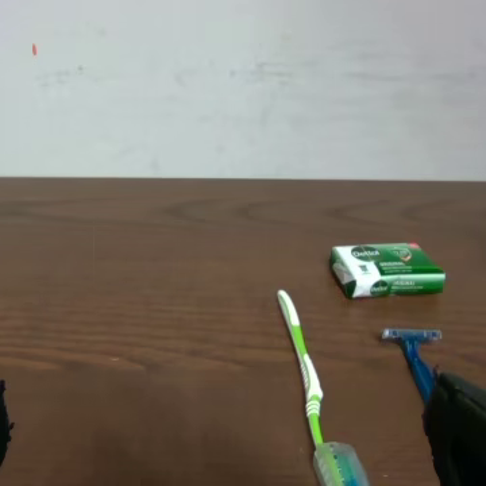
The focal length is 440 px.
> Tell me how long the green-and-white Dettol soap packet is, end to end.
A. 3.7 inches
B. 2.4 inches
A
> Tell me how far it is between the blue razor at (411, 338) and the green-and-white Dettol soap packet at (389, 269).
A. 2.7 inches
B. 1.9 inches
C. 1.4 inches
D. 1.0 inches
A
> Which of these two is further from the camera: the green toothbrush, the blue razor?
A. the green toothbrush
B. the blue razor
B
